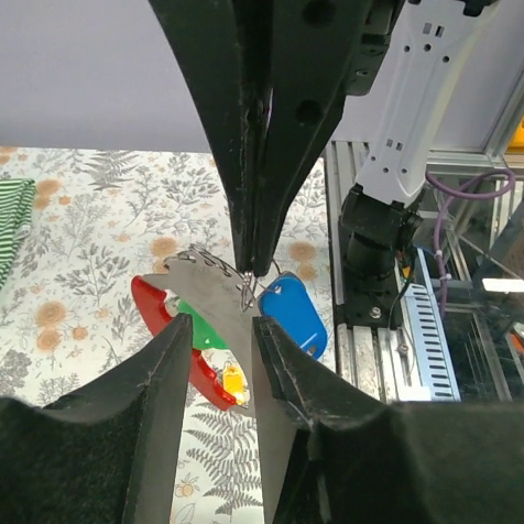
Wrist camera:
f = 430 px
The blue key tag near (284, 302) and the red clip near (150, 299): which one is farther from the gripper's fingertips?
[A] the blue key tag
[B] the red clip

[B] the red clip

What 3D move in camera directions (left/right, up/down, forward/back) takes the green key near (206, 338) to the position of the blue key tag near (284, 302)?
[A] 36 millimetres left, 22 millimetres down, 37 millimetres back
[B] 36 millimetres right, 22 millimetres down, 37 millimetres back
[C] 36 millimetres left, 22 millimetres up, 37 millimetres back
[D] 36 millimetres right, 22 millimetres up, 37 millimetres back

[D] 36 millimetres right, 22 millimetres up, 37 millimetres back

